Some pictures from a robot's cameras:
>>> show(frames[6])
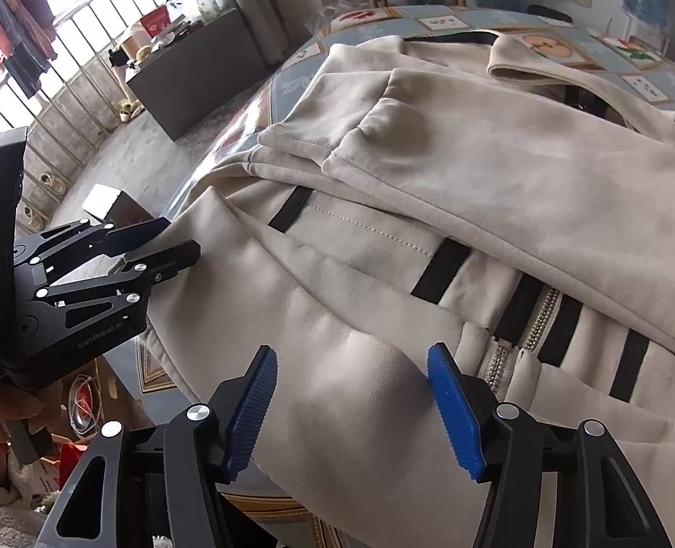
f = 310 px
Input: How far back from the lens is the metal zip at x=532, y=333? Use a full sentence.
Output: The distance from the camera to the metal zip at x=532, y=333 is 13.9cm.
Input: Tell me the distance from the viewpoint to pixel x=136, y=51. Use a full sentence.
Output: Relative to the camera, pixel x=136, y=51 sits at a depth of 87.1cm.
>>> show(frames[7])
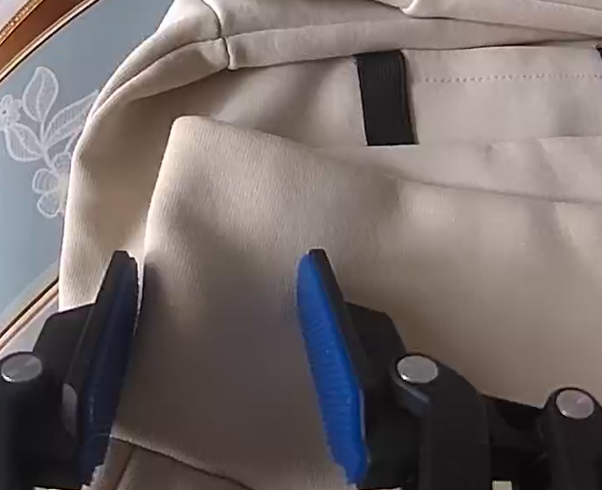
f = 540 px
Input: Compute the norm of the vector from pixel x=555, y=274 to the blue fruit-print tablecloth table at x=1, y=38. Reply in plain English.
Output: Straight-line distance, pixel x=555, y=274 to the blue fruit-print tablecloth table at x=1, y=38: 20.7cm.
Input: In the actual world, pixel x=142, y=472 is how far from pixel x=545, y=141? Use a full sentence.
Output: Taking depth into account, pixel x=142, y=472 and pixel x=545, y=141 are 14.9cm apart.
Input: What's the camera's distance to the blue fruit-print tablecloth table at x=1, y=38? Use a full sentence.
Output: The blue fruit-print tablecloth table at x=1, y=38 lies at roughly 17.0cm from the camera.
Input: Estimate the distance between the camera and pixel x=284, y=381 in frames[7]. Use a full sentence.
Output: The distance between the camera and pixel x=284, y=381 in frames[7] comes out to 11.9cm.
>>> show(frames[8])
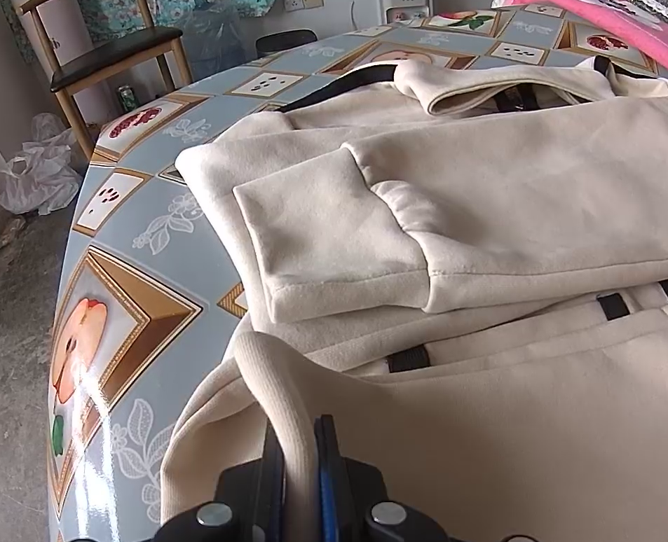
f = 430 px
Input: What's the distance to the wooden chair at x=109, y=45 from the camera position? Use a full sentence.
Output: From the viewpoint of this photo, the wooden chair at x=109, y=45 is 108.9cm away.
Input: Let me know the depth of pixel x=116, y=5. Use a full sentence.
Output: Pixel x=116, y=5 appears at a camera distance of 133.3cm.
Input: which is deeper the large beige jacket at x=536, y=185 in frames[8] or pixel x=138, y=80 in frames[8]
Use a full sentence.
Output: When the large beige jacket at x=536, y=185 in frames[8] and pixel x=138, y=80 in frames[8] are compared by camera distance, the farther is pixel x=138, y=80 in frames[8].
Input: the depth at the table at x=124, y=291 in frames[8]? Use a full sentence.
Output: The table at x=124, y=291 in frames[8] lies at roughly 22.1cm from the camera.
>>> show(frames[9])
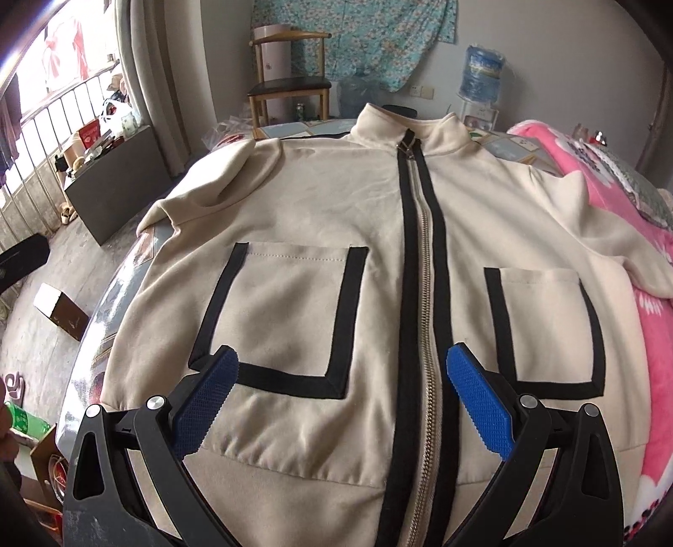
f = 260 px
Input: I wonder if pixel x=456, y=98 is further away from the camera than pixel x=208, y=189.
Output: Yes
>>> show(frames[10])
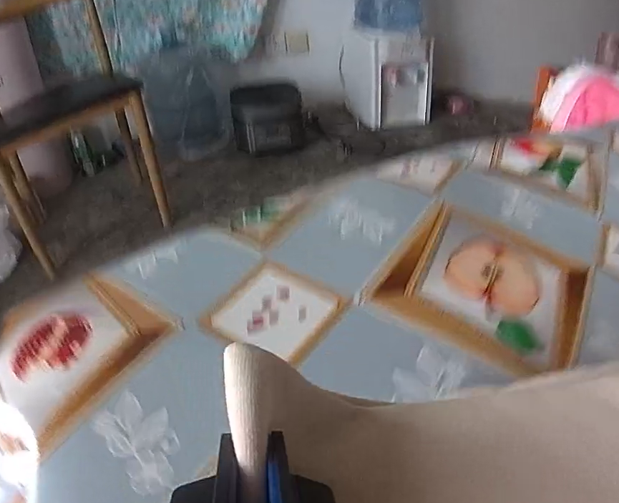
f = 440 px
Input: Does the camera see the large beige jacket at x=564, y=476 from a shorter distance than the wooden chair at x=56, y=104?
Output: Yes
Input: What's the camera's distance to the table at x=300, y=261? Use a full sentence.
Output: The table at x=300, y=261 has a depth from the camera of 28.7cm.
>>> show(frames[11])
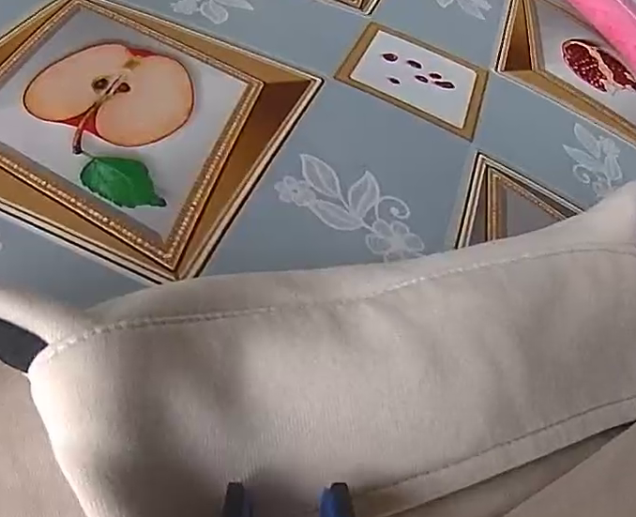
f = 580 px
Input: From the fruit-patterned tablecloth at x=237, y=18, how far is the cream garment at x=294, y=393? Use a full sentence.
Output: Going straight from the fruit-patterned tablecloth at x=237, y=18 to the cream garment at x=294, y=393 covers 20.7cm.
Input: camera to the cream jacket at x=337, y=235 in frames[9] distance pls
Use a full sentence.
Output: The camera is separated from the cream jacket at x=337, y=235 in frames[9] by 23.0cm.
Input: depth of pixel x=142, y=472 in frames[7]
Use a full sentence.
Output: Pixel x=142, y=472 in frames[7] is at a depth of 10.9cm.
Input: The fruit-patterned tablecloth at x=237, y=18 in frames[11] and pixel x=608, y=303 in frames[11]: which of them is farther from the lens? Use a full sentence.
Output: Measured from the camera, the farther of the fruit-patterned tablecloth at x=237, y=18 in frames[11] and pixel x=608, y=303 in frames[11] is the fruit-patterned tablecloth at x=237, y=18 in frames[11].
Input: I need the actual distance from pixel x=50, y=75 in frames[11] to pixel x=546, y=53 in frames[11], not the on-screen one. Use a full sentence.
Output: Pixel x=50, y=75 in frames[11] and pixel x=546, y=53 in frames[11] sit about 27.2cm from each other.
